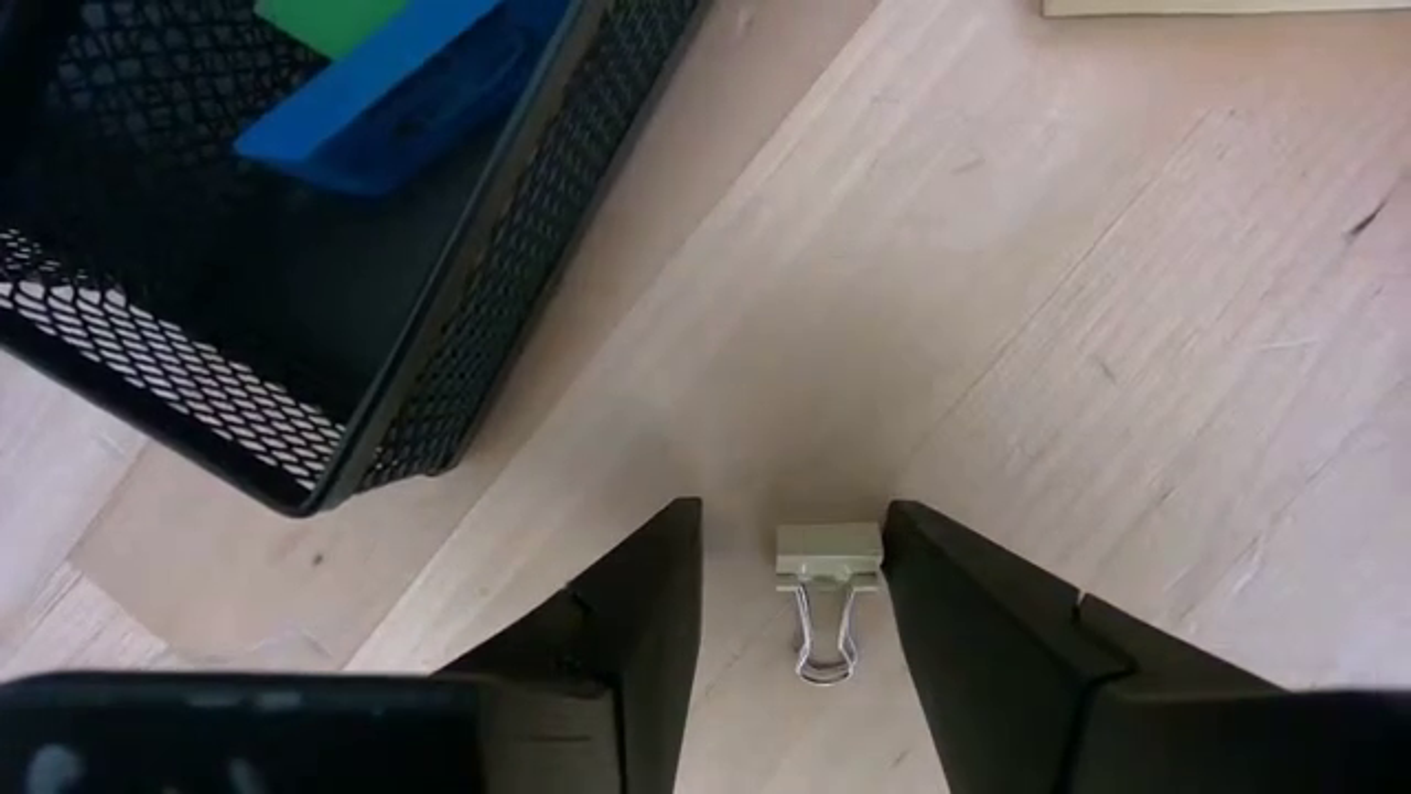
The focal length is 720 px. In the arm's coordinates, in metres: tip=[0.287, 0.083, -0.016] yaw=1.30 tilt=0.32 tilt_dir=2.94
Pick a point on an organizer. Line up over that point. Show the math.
Organizer: pixel (281, 318)
Going straight down, the gripper lands at: (778, 528)
Offset right in the image ≈ -0.072 m
Offset up in the image ≈ 0.033 m
Image right, in the arm's axes = (cos(yaw), sin(yaw)) = (cos(1.30), sin(1.30)) = (0.267, 0.964)
Image up, in the arm's axes = (-sin(yaw), cos(yaw)) = (-0.964, 0.267)
Move = offset right × image right + offset up × image up = -0.072 × (0.267, 0.964) + 0.033 × (-0.964, 0.267) = (-0.051, -0.061) m
New position = tip + move = (0.287, 0.083) + (-0.051, -0.061) = (0.236, 0.022) m
Distance to move = √((-0.051)² + (-0.061)²) = 0.080 m
Lined up before moving (within 0.02 m)? 0.080 ≥ 0.02, so no
